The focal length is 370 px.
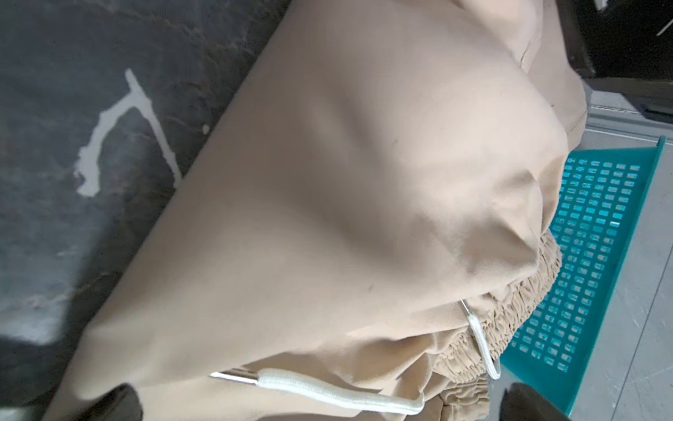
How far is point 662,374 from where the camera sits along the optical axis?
631 mm

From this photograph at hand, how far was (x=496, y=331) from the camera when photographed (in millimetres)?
224

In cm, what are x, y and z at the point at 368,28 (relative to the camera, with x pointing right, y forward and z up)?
(0.8, 9.2, 4.2)

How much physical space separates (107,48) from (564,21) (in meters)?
0.177

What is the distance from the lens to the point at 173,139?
85mm

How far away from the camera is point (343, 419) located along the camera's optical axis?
0.148 m

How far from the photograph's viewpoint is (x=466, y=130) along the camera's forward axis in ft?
0.341

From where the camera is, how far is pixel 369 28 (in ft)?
0.301

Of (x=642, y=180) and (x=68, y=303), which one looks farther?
(x=642, y=180)

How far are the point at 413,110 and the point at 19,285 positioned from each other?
9.2 centimetres

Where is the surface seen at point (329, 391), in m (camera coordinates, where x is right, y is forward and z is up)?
(-0.003, 0.130, -0.058)

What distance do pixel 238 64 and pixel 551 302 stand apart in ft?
1.569

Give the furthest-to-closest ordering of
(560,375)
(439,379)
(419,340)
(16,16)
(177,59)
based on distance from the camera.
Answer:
1. (560,375)
2. (439,379)
3. (419,340)
4. (177,59)
5. (16,16)

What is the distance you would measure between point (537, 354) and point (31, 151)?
1.669 feet

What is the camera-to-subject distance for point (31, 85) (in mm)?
62

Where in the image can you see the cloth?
(337, 174)

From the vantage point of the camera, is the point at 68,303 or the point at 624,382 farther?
the point at 624,382

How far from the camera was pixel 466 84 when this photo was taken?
9.9 cm
